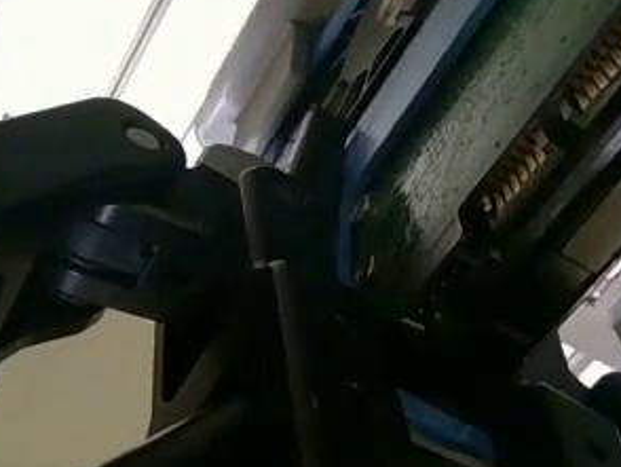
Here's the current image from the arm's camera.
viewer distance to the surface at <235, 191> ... 4.7 inches
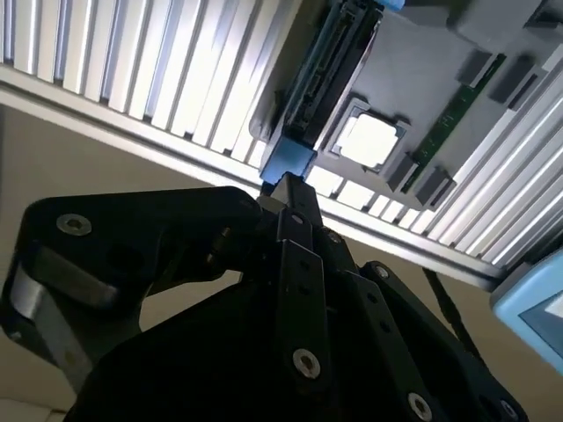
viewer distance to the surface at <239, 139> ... 13.2 inches
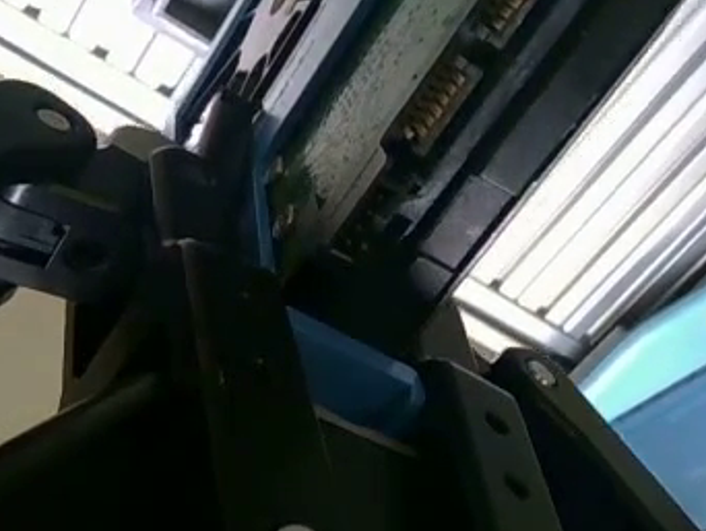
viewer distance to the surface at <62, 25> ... 15.8 inches
